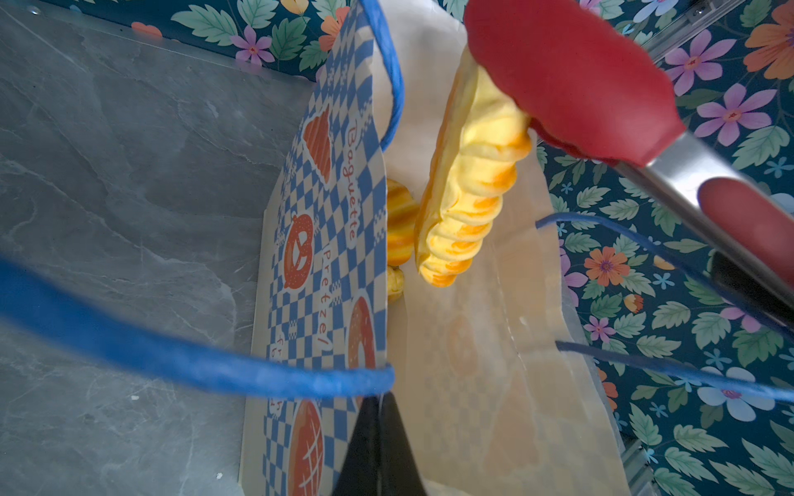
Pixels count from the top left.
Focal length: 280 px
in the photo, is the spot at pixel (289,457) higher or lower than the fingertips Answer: lower
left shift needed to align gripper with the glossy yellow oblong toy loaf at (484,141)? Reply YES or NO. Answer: NO
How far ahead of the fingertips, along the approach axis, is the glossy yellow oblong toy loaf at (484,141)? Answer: 8.2 centimetres
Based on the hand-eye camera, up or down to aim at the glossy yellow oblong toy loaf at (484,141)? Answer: up
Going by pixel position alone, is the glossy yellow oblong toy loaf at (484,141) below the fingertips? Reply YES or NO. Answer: NO
